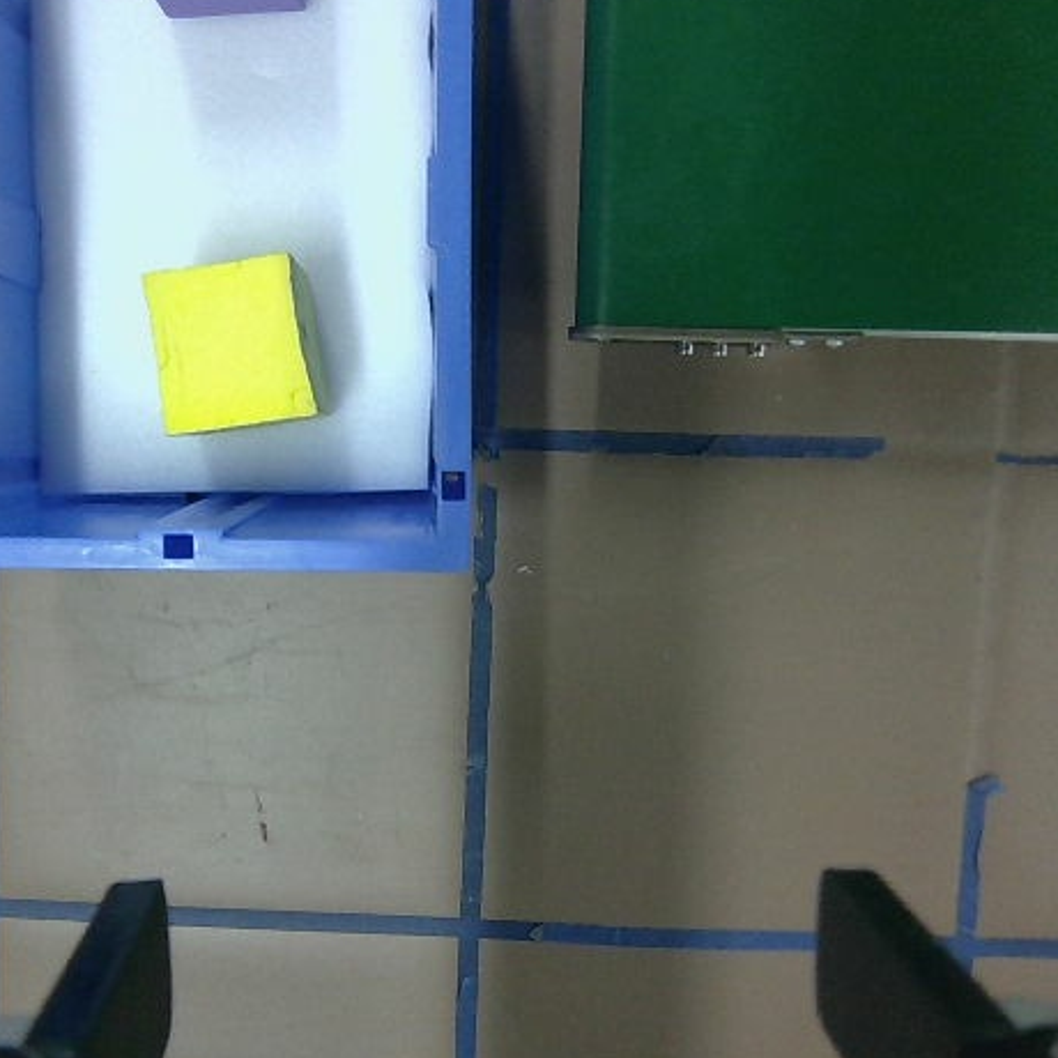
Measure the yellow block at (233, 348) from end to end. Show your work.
Real size ≈ 6.2 cm
Edges: (221, 264), (244, 424)
Size in the image = √((244 − 221)² + (424 − 264)²) = 162 px
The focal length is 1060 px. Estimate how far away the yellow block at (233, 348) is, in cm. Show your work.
Depth = focal length × real size / size in the image = 1060 × 6.2 / 162 = 40.6 cm
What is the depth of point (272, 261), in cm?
40.9
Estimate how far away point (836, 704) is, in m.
0.506
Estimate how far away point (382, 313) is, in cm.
46.3
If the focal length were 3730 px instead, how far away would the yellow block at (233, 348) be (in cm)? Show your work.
Depth = focal length × real size / size in the image = 3730 × 6.2 / 162 = 142.8 cm
